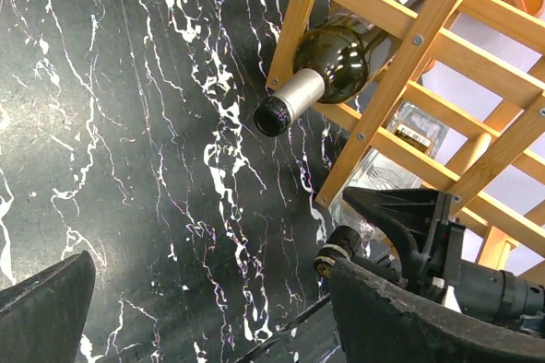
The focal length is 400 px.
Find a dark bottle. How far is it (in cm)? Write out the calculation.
Pixel: (334, 69)
Edge pixels: (294, 56), (344, 100)
Size in the image = sqrt((344 - 294)**2 + (100 - 56)**2) = 67 px
True size ~ 6.0 cm
Depth = focal length * true size / size in the image = 400 * 6.0 / 67 = 35.8 cm
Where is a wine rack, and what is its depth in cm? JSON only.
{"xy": [502, 135], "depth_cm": 30.5}
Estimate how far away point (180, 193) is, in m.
0.350
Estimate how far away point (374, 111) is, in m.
0.364
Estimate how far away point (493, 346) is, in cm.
6.2
